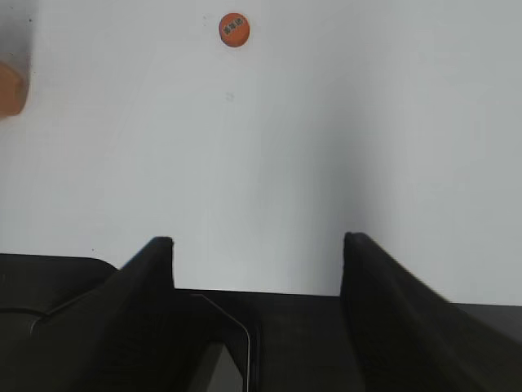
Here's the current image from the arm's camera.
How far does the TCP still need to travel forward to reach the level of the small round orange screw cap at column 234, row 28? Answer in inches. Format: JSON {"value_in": 11.7}
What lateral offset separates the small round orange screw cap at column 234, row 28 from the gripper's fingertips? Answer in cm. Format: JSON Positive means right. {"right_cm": -1.7}
